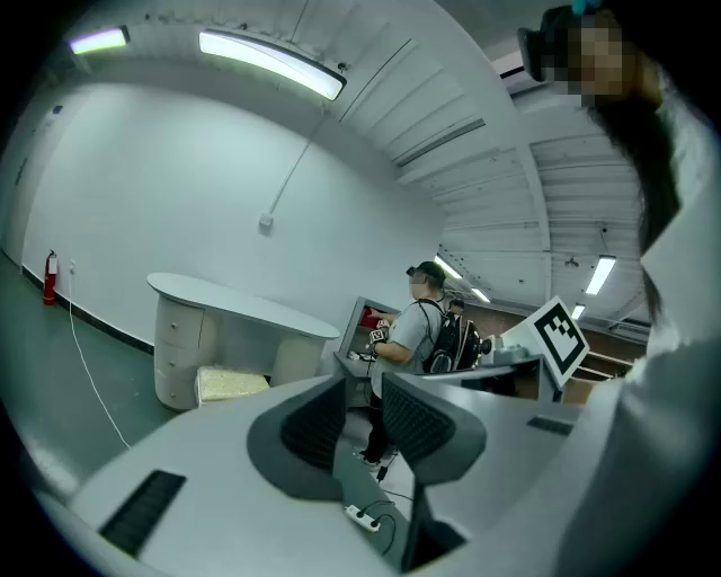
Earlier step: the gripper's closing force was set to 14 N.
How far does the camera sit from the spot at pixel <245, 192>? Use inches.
41.2 inches

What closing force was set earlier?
The closing force was set to 14 N.

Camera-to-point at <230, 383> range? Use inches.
24.3 inches

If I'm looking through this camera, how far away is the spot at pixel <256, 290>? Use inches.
46.9 inches

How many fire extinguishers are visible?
There is one fire extinguisher visible.

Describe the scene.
A fisheye view shows a large indoor room with pale walls, a green floor and long ceiling lights. A person in a cap with a backpack stands near a curved white desk, and another person leans in close at the upper right. Dark, textured gripper jaws are in the foreground, and a black-and-white square marker is on the right.

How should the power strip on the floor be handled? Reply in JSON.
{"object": "power strip", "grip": "hold the plastic body by its sides", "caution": "avoid pulling the cords or touching the sockets"}

